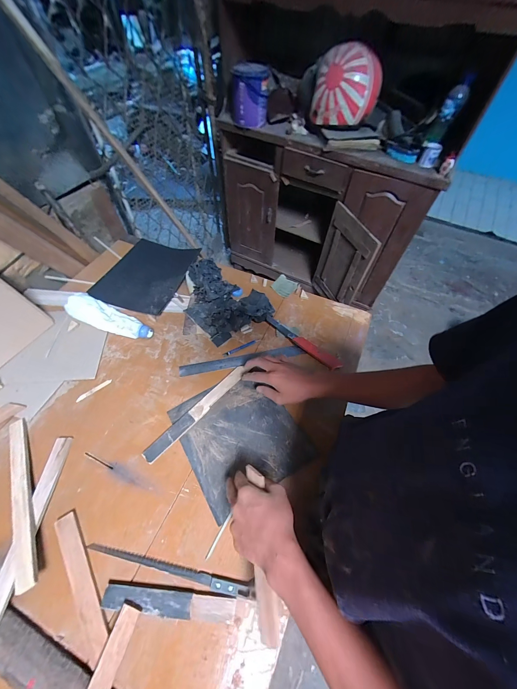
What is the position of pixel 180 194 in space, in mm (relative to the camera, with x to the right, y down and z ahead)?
(-436, -835, 1425)

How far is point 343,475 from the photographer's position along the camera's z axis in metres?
0.322

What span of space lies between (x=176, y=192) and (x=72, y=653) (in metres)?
1.621

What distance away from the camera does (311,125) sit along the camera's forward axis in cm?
100.5

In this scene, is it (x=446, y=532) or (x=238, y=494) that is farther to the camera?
(x=238, y=494)

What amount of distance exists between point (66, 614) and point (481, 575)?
559mm

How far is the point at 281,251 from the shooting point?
5.140ft

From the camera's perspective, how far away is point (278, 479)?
495mm

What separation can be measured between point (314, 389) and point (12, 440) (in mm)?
597

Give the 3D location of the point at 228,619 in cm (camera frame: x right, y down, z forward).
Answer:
(-4.6, 41.9, 39.0)

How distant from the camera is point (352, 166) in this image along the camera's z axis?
0.985 meters

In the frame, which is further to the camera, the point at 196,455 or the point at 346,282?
the point at 346,282

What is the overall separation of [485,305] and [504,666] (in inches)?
85.47

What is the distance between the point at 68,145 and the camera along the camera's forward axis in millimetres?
751

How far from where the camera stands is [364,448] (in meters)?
0.304

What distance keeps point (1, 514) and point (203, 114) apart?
1.619m

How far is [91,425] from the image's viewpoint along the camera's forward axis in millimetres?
537

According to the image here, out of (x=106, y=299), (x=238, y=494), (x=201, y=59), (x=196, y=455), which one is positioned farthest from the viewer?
(x=201, y=59)

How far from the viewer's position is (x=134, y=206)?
1.174 meters

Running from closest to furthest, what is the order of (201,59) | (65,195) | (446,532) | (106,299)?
(446,532), (106,299), (65,195), (201,59)

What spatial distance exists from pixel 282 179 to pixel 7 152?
3.108ft

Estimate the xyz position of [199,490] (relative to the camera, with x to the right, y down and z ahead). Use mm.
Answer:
(-112, 277, 486)

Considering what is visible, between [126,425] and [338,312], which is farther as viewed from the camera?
[338,312]
